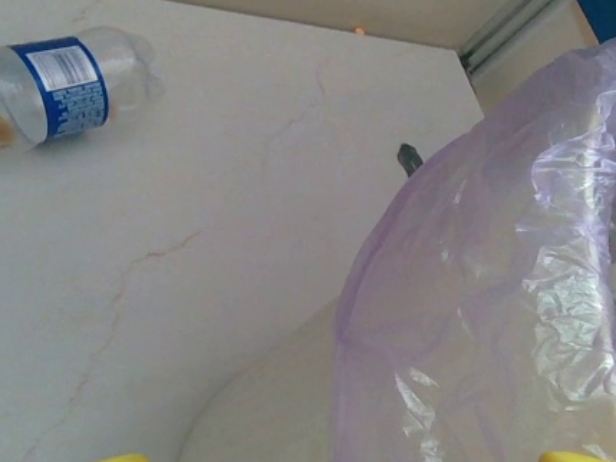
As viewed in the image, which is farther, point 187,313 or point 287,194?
point 287,194

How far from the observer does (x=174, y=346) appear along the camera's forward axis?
14.49 inches

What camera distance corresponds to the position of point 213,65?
49.9 centimetres

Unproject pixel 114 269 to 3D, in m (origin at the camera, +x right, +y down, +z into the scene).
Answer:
(-0.126, 0.025, 0.372)

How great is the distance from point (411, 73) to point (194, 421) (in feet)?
1.516

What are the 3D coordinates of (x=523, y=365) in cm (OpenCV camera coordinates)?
(4.1, 2.5, 10.3)

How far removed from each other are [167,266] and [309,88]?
245 mm

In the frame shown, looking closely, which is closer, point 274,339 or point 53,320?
point 53,320

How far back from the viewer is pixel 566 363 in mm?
98

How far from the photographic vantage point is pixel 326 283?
455mm

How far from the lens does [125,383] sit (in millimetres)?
343

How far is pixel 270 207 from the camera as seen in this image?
46.1 centimetres

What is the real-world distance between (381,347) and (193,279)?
0.917 feet

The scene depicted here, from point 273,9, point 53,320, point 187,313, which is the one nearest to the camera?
point 53,320

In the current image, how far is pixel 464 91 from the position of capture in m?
0.695

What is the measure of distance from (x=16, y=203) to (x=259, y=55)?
0.263m

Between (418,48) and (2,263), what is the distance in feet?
1.714

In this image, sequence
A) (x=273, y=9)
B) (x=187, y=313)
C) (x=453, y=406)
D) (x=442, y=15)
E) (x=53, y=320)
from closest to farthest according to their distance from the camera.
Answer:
(x=453, y=406) → (x=53, y=320) → (x=187, y=313) → (x=273, y=9) → (x=442, y=15)

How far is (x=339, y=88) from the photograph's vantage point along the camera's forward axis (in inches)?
22.53

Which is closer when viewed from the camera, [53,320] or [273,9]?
[53,320]

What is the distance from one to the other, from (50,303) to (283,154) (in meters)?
0.229

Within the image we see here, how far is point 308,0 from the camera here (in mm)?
590

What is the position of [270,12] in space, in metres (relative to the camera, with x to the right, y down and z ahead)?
(-0.037, -0.220, 0.588)
